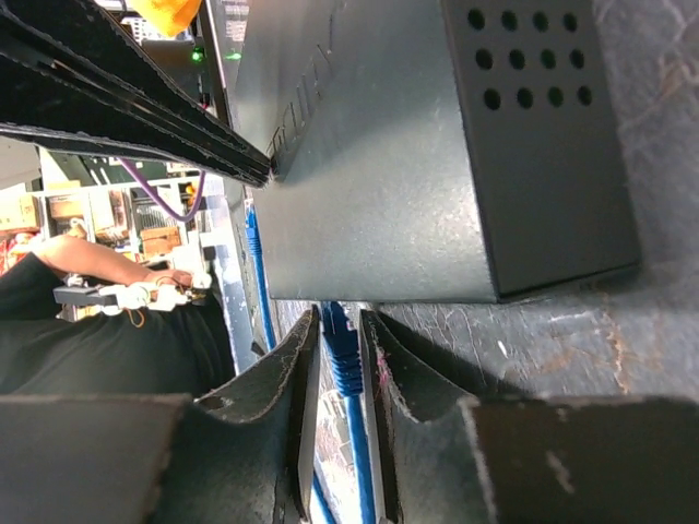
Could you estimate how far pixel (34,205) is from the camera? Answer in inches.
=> 132.0 in
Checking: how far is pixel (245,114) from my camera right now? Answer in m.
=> 0.181 m
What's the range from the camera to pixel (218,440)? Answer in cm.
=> 4.4 cm
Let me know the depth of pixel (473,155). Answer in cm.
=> 5.0 cm
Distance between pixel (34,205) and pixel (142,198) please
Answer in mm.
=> 804 mm
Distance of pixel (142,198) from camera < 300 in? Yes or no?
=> Yes
